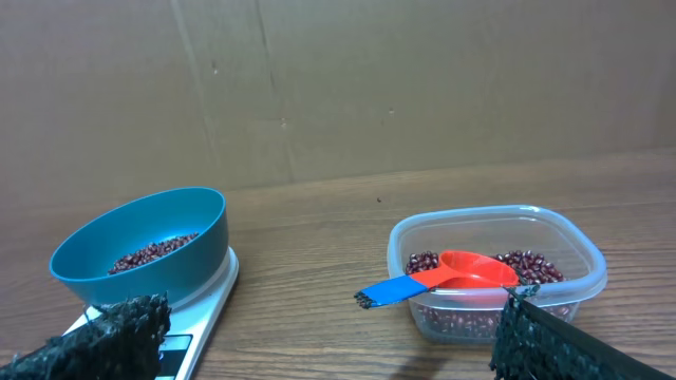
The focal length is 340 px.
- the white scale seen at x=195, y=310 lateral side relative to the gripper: left
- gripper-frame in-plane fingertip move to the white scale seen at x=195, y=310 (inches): left 5.5 / down 7.2
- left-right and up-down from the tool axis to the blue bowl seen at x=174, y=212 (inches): left 8.0 / down 5.2
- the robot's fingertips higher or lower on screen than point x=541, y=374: higher
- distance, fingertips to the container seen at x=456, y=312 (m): 0.195
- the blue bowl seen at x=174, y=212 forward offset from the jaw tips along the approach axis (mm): 302
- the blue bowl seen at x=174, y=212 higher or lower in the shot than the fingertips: higher
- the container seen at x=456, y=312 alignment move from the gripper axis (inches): right 3.6 / down 4.7
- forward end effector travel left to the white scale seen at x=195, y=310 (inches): 7.3
